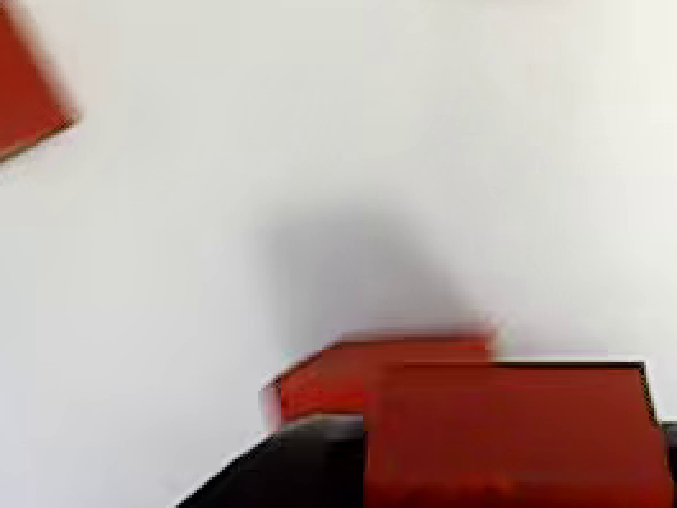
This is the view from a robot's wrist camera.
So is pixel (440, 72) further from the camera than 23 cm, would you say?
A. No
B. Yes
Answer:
A. No
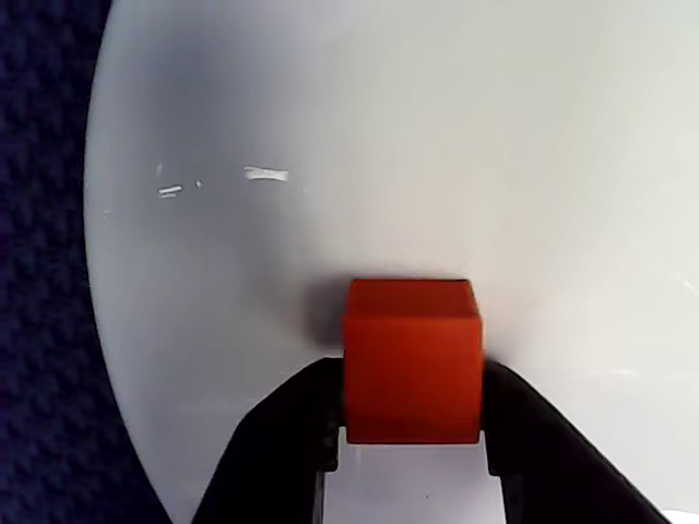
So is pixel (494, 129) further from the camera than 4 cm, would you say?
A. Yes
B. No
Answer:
A. Yes
